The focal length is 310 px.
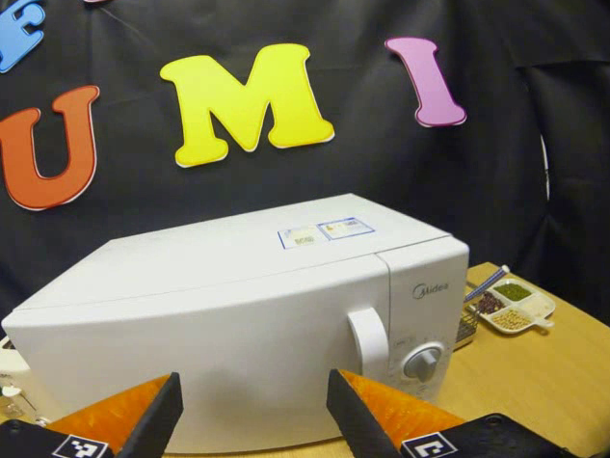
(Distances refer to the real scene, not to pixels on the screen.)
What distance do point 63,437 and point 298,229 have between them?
27.9 centimetres

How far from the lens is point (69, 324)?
16.1 centimetres

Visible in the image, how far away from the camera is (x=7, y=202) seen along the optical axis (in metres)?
0.450

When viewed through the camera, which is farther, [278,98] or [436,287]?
[278,98]

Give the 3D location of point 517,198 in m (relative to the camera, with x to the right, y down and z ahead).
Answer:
(0.628, -0.107, 0.739)

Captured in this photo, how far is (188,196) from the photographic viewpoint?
1.974 feet

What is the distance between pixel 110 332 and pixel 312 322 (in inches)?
5.55

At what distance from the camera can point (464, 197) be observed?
2.386 feet

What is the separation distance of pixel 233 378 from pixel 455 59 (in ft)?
3.049

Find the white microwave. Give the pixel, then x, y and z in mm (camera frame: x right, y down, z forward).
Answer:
(243,325), at (-39, 71, 187)

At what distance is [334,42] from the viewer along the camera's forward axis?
0.634 meters

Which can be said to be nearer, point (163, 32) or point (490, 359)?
point (490, 359)

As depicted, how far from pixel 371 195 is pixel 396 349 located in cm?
52.2

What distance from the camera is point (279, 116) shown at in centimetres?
62.9

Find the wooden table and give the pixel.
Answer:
(561, 382)

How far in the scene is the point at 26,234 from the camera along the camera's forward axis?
481 mm

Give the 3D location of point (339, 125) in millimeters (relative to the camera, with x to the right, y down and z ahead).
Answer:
(85, -266, 665)

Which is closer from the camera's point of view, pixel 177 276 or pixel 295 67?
pixel 177 276

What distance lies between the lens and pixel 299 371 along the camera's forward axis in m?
0.207
